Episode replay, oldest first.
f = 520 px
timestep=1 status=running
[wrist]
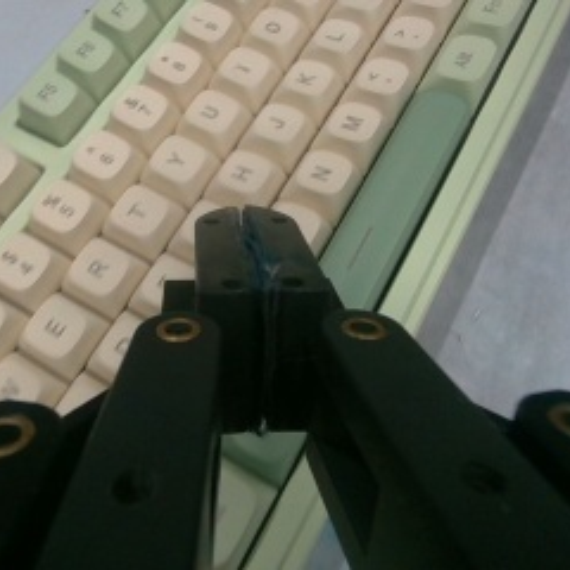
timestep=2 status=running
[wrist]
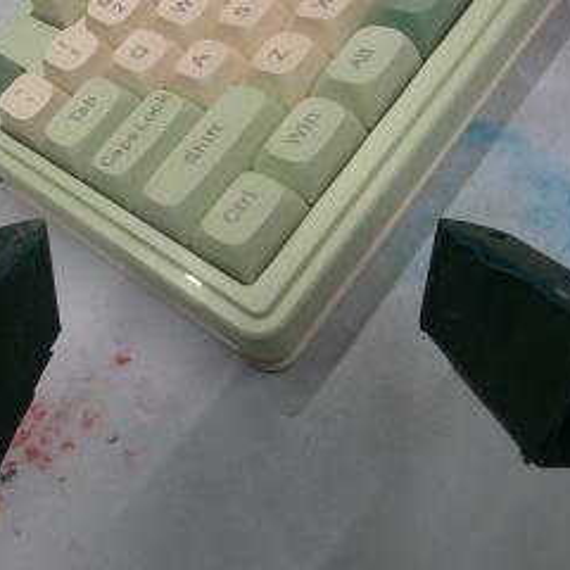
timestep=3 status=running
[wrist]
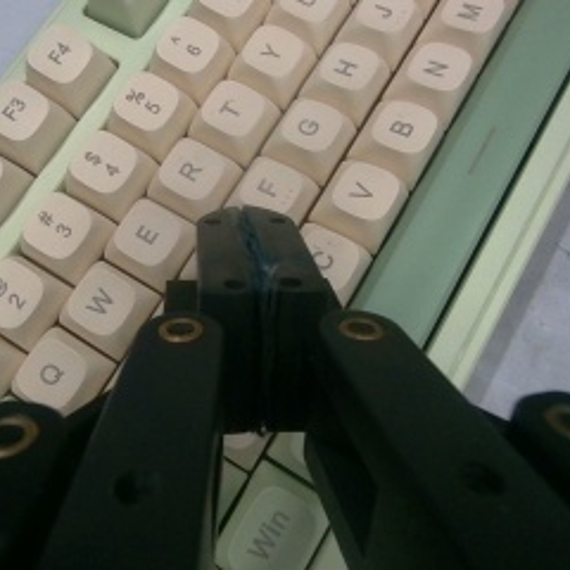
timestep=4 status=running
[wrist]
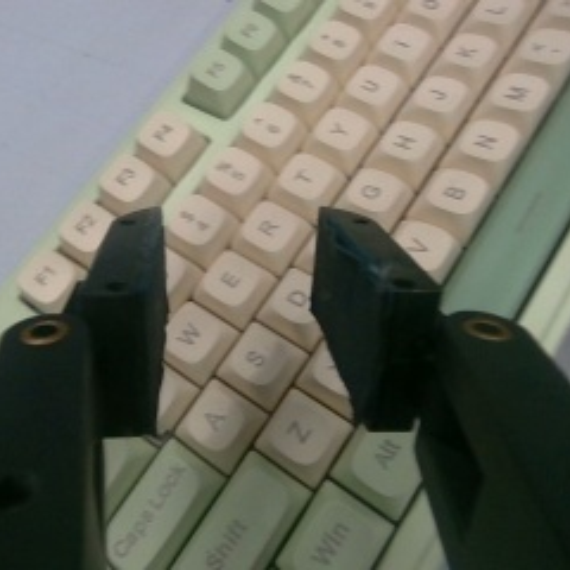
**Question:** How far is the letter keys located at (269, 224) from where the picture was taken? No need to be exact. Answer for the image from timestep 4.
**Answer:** Approximately 146 millimetres

